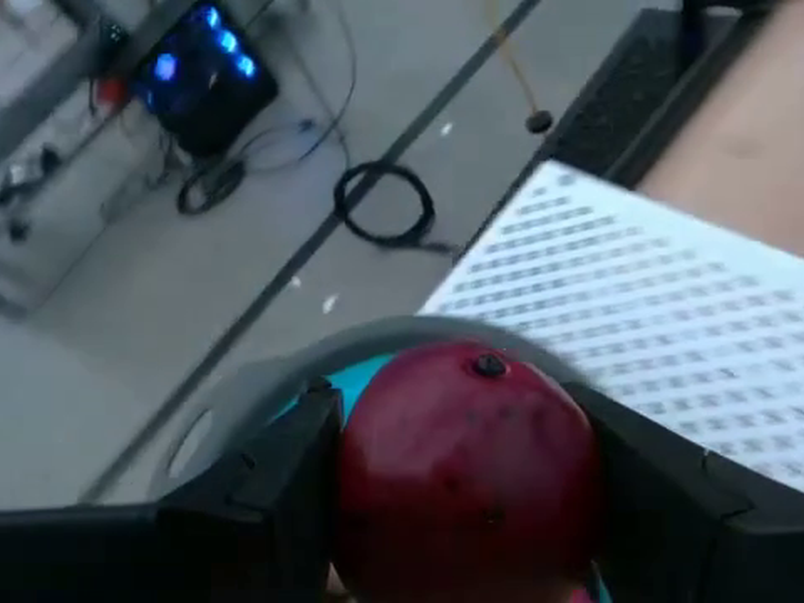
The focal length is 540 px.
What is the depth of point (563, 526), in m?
0.07
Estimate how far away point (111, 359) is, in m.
2.03
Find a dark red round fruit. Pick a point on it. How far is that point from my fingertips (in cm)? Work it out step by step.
Where the fingertips would meet: pixel (453, 401), depth ≈ 11.0 cm
Dark red round fruit: pixel (471, 488), depth ≈ 7.3 cm
Forward = object depth − fingertip depth = 7.3 − 11.0 = -3.7 cm
Right of the fingertips ≈ -0.1 cm
Down from the fingertips ≈ 0.5 cm
Distance = √(forward² + right² + down²) = √((-3.7)² + (-0.1)² + 0.5²) = 3.7 cm
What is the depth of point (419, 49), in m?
2.16
